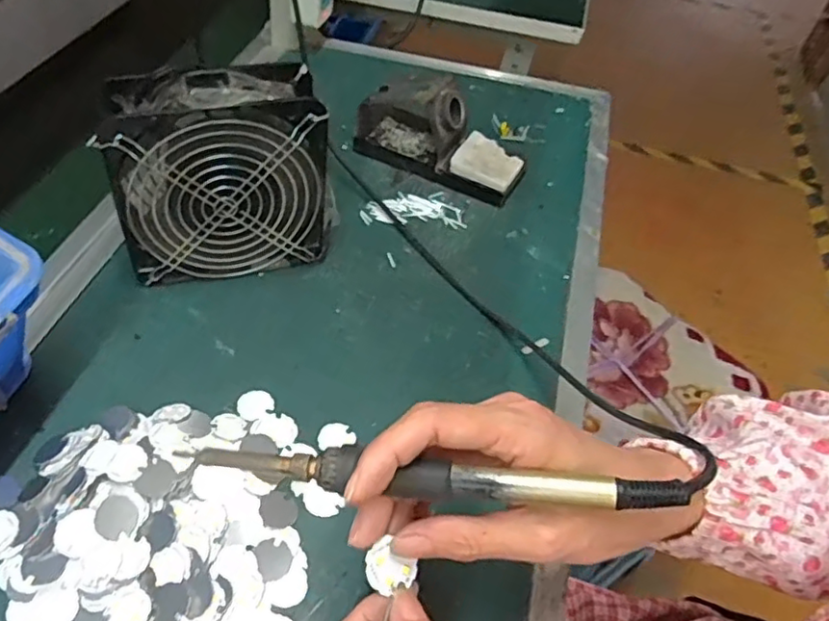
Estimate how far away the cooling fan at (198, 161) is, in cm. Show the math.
Endpoints: (92, 145), (328, 145)
Actual size ≈ 17.5 cm
Size in the image = 328 − 92 = 236 px
Focal length ≈ 610 px
Depth = focal length × actual size ÷ size in the image = 610 × 17.5 ÷ 236 = 45.2 cm
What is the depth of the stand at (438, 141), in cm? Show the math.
Endpoints: (359, 103), (525, 168)
Actual size ≈ 16.7 cm
Size in the image = √((525 − 359)² + (168 − 103)²) = 178 px
Depth = focal length × actual size ÷ size in the image = 610 × 16.7 ÷ 178 = 57.2 cm
